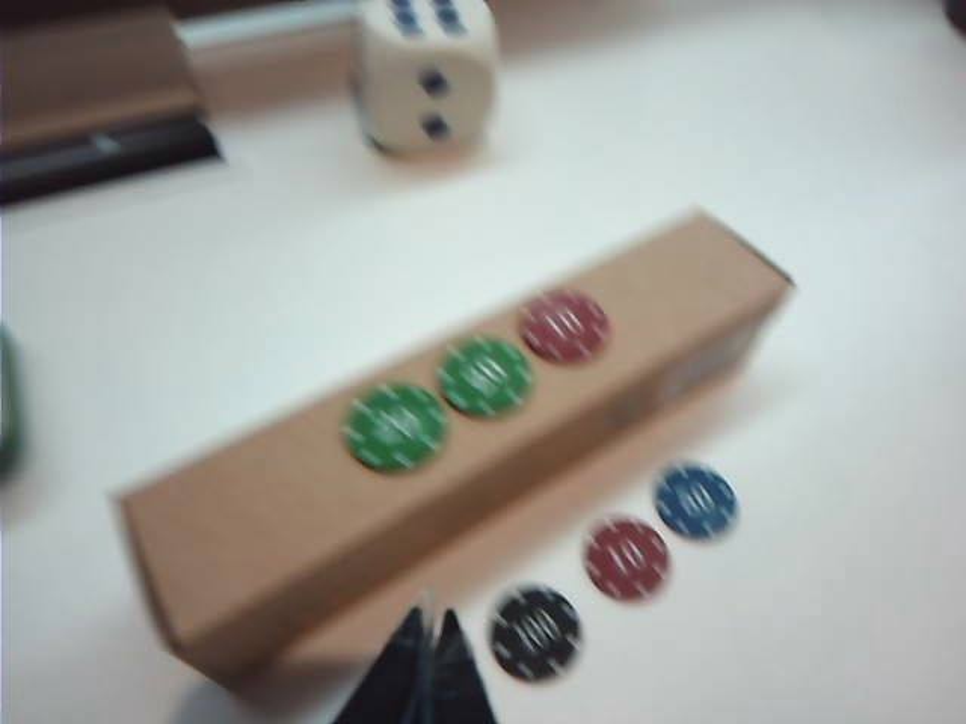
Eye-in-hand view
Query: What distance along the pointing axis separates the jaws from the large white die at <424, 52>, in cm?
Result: 37.5 centimetres
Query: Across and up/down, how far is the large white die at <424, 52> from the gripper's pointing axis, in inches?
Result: 1.4 inches left and 1.7 inches up
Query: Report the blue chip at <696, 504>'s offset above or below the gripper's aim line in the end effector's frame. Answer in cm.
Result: 13.6 centimetres down
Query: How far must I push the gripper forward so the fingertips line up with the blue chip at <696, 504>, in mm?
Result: 188 millimetres
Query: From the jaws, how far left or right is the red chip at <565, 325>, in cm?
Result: 3.7 centimetres right
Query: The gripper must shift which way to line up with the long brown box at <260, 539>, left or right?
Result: Left
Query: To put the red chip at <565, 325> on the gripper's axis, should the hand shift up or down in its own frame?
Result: Down
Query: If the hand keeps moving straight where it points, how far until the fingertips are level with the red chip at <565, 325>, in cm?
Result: 20.4 centimetres
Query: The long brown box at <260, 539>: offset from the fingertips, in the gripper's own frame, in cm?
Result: 7.3 centimetres left, 8.8 centimetres down and 11.2 centimetres forward
